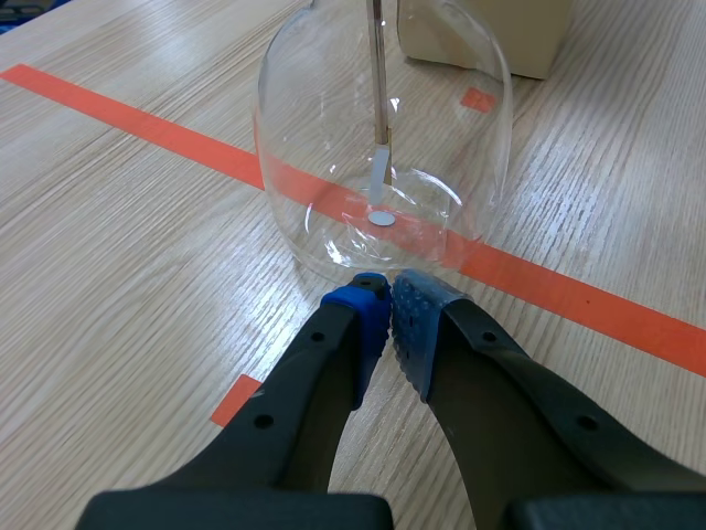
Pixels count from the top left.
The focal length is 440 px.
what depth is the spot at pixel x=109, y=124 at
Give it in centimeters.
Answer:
26.2 cm.
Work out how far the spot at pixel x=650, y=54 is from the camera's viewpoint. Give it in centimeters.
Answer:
27.0 cm.
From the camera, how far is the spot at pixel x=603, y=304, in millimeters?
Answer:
170 mm.
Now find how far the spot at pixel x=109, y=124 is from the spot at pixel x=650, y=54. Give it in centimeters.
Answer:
33.8 cm.
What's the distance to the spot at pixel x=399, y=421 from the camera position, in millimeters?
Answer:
149 mm.
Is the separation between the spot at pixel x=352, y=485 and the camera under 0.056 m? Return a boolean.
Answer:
False
